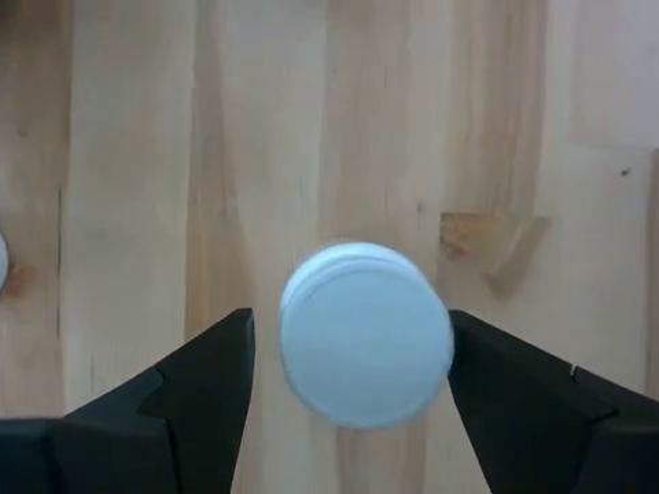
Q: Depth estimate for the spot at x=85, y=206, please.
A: Approx. 0.163m
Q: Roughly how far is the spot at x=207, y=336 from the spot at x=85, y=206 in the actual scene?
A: Approx. 0.108m
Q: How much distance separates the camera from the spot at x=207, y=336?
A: Approx. 0.087m
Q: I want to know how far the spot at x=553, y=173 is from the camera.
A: Approx. 0.177m
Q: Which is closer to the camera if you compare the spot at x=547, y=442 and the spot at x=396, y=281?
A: The spot at x=547, y=442
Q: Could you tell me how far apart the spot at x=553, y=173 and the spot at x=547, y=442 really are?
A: Approx. 0.136m
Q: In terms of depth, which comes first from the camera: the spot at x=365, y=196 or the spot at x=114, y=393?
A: The spot at x=114, y=393
